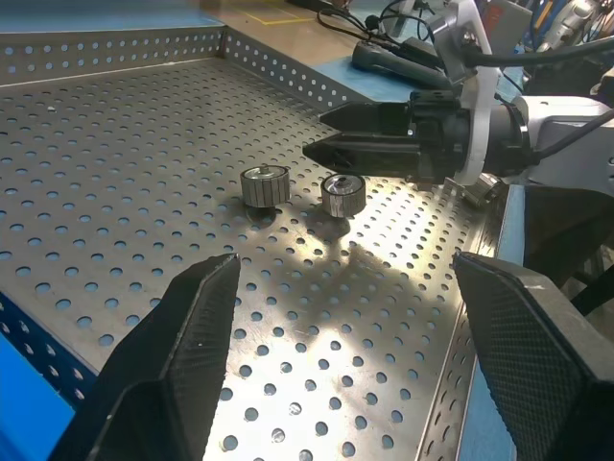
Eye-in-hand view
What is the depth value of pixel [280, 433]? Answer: 16.4 centimetres
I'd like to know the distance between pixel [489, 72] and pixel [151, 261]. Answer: 22.5 centimetres
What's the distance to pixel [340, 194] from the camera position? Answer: 28.8 centimetres
